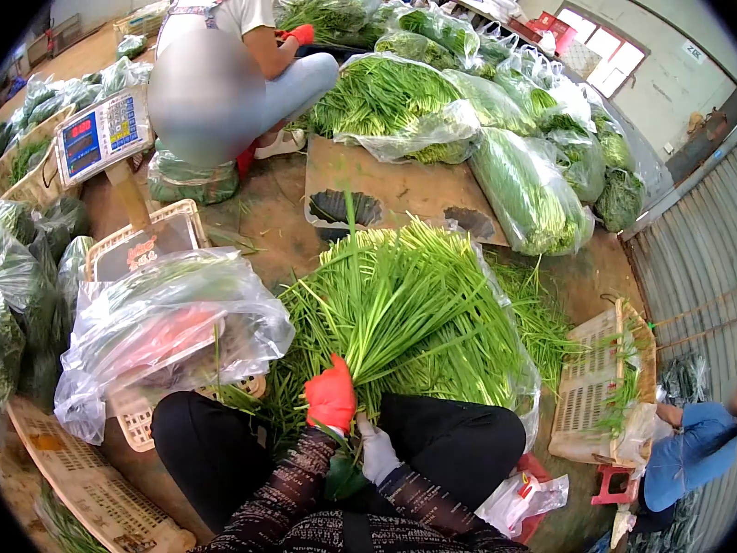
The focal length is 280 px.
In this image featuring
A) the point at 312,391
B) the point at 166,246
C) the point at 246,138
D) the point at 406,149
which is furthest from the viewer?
the point at 406,149

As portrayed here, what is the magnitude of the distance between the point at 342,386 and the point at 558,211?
92.4cm

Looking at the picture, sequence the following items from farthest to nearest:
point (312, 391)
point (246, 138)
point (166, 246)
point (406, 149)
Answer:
point (406, 149)
point (246, 138)
point (166, 246)
point (312, 391)

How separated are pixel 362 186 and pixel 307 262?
308 millimetres

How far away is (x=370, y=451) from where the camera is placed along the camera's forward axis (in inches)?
14.98

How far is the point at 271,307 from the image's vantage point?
0.408 metres

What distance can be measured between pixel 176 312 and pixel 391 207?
2.416 ft

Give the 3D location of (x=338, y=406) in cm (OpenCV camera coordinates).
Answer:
(-4.9, 20.5, 41.1)

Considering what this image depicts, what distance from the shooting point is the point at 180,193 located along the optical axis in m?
0.787

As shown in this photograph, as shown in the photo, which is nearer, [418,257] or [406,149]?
[418,257]

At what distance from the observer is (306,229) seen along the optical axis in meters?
0.908

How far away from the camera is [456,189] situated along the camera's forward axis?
1.031 meters

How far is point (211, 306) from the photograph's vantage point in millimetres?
327

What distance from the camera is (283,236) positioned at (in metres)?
0.887

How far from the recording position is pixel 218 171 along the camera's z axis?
0.792 meters

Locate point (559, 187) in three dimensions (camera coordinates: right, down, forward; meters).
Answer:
(0.731, -0.348, 0.870)

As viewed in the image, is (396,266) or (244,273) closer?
(244,273)

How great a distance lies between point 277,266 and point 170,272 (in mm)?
423

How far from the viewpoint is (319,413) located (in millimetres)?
406

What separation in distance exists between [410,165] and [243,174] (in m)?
0.624

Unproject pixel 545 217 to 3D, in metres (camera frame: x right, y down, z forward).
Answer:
(0.604, -0.207, 0.817)

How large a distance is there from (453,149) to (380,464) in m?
1.027

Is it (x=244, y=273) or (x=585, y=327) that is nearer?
(x=244, y=273)
